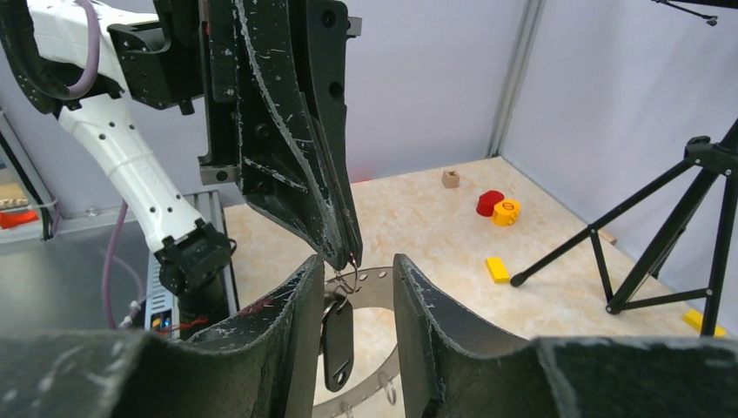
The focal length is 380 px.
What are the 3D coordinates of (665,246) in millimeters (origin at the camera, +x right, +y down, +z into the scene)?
(416, 48, 522)

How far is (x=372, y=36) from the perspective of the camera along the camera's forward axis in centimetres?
73.9

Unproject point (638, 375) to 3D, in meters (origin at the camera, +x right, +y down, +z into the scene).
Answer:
(0.023, 0.014, 0.032)

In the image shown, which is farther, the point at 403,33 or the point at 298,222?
the point at 403,33

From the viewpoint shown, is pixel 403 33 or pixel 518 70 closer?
pixel 403 33

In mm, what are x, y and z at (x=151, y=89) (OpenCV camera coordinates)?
(-158, -89, 271)

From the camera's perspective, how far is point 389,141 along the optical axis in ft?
2.983

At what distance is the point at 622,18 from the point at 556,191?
36.8 centimetres

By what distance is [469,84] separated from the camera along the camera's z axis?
0.899 meters

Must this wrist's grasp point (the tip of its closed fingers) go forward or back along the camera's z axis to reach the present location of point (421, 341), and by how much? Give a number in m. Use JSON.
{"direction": "back", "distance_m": 0.071}

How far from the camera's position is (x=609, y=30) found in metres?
0.700

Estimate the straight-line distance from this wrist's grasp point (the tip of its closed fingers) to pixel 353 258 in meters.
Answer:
0.006

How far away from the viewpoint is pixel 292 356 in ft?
0.258

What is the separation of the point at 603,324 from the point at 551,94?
0.514 metres

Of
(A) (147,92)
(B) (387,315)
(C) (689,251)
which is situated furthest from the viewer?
(C) (689,251)

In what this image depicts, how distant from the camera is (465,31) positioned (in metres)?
0.811

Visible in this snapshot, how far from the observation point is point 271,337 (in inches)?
2.85

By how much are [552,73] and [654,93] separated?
227mm

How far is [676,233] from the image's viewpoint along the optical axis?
1.694ft

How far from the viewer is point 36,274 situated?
1.991 feet

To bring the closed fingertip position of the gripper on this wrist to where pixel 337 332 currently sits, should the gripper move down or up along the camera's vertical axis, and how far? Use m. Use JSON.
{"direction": "down", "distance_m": 0.034}

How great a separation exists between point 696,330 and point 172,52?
78.9 cm

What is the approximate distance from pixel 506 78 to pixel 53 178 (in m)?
0.982

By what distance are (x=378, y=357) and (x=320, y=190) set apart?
1.412 ft

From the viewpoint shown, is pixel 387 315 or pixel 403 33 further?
pixel 403 33

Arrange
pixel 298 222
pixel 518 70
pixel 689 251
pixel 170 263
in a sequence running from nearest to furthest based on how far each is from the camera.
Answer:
pixel 298 222 < pixel 170 263 < pixel 689 251 < pixel 518 70

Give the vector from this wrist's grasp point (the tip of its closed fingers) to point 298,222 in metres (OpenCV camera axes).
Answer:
(-0.029, -0.015, 0.030)
